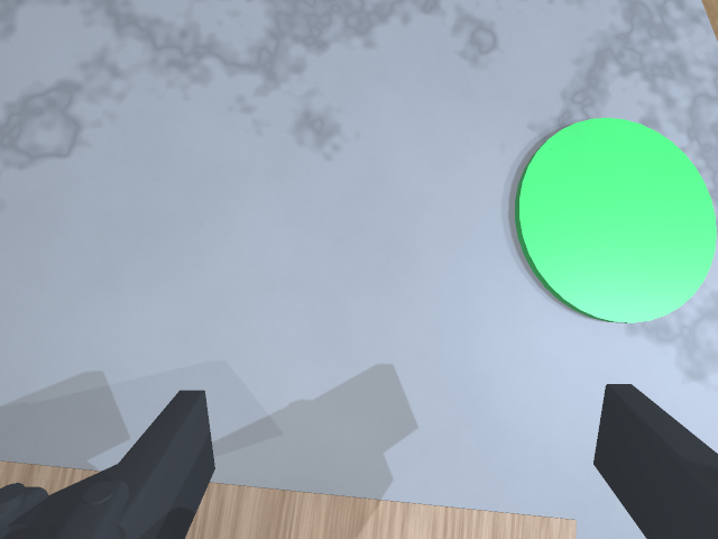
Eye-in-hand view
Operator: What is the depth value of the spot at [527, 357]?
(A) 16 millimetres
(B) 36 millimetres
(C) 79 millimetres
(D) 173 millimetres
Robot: D
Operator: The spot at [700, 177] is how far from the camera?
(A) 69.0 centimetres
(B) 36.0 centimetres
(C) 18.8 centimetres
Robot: C
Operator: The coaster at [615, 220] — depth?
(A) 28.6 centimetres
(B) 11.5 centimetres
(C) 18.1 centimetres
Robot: C
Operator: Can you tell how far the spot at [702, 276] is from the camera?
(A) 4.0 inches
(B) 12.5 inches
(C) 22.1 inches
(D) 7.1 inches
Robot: D
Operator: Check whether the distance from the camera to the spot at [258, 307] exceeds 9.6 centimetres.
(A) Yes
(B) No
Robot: A
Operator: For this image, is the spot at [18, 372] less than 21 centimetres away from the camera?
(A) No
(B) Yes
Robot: B
